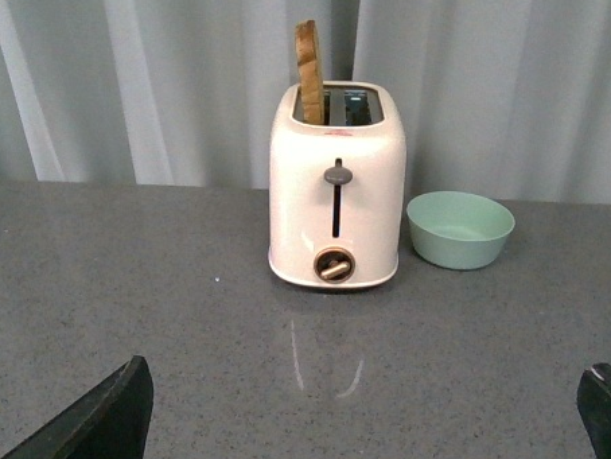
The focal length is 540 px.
what's the real distance the cream toaster @ <335, 186> to the grey speckled countertop @ <84, 286>
Roughly is fine. Answer: Close to 291mm.
Farther one, the grey speckled countertop @ <84, 286> or the cream toaster @ <335, 186>? Answer: The grey speckled countertop lies farther out.
What depth would a depth sensor at the camera report for pixel <39, 292>? Roughly is fine. Answer: Roughly 551mm from the viewpoint.
